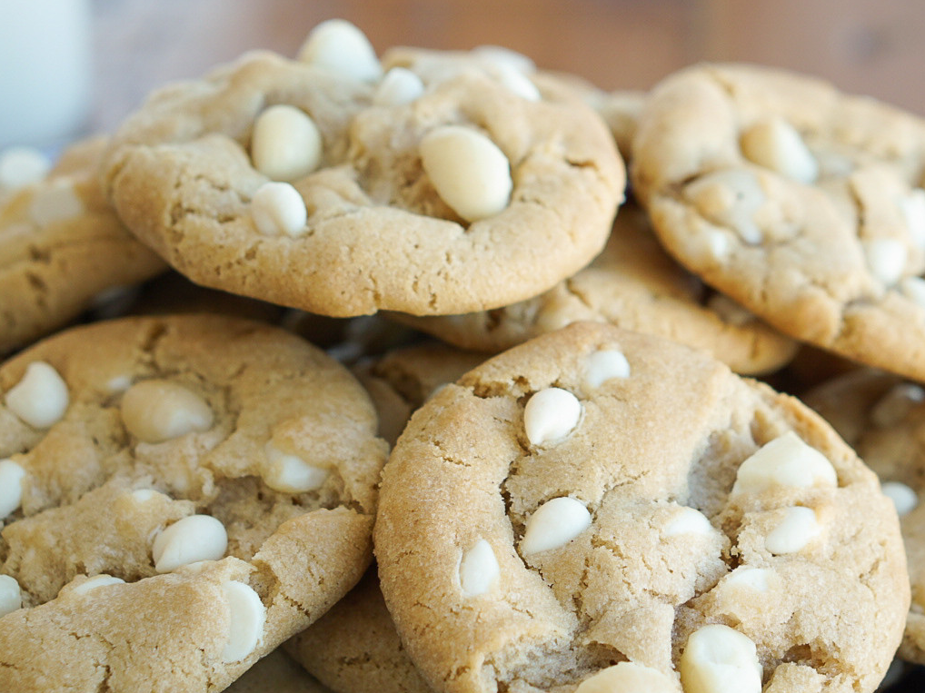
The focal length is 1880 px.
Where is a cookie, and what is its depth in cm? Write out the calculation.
Position in the image: (635, 565)
Edges: (388, 468), (886, 667)
Apparent span = sqrt((886 - 388)**2 + (667 - 468)**2) = 536 px
Real span ~ 7.5 cm
Distance = focal length * real span / apparent span = 1880 * 7.5 / 536 = 26.3 cm
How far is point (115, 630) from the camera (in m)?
0.255
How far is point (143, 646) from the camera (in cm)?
25.3
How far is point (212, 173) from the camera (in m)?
0.290
